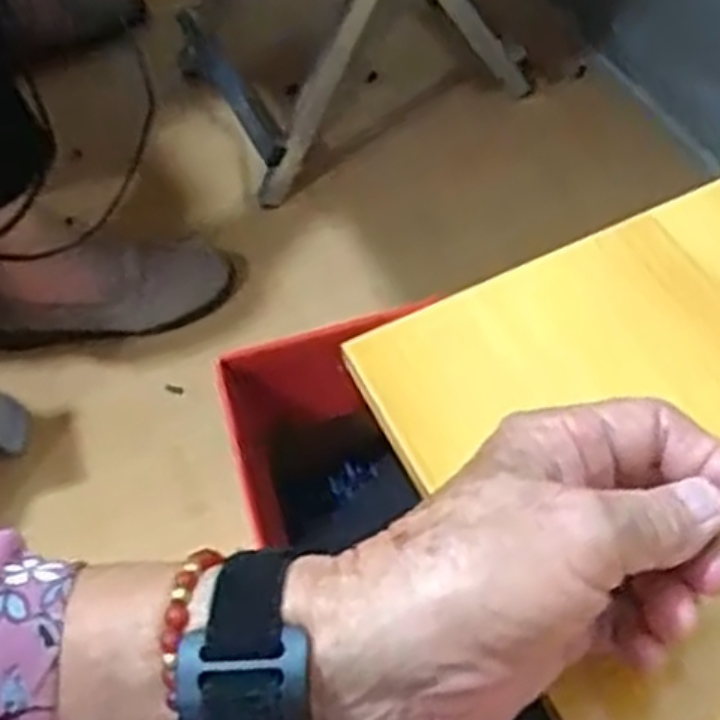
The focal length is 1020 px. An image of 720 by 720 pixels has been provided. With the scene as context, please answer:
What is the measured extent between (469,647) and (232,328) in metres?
0.843

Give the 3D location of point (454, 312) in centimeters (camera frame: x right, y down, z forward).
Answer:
(4.1, -2.1, 43.8)

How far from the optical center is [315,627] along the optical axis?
280 mm

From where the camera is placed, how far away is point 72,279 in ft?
3.363

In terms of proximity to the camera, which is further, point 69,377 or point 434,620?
point 69,377

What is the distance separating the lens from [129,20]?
4.927 ft

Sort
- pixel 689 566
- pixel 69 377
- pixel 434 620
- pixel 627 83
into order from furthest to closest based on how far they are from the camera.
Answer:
pixel 627 83 → pixel 69 377 → pixel 689 566 → pixel 434 620

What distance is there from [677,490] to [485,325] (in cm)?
13.8

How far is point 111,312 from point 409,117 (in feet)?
1.443

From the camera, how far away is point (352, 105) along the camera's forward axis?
4.029 feet

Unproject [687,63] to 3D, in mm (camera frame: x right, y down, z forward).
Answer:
(430, -389, 1292)

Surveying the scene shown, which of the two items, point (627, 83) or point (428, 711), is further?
point (627, 83)

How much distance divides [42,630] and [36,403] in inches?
30.82

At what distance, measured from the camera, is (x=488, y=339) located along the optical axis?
17.12 inches

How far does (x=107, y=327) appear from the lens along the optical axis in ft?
3.523

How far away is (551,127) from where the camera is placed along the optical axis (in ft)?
4.152

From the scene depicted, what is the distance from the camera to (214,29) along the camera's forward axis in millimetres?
1374

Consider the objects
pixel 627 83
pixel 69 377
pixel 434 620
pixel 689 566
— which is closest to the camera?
pixel 434 620

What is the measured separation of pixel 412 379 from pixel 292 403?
1.154 feet

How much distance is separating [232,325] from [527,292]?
2.268 feet

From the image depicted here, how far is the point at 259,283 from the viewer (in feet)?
3.745

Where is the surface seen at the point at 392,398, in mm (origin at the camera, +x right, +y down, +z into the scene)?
(14, 15, 421)

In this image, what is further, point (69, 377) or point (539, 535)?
point (69, 377)
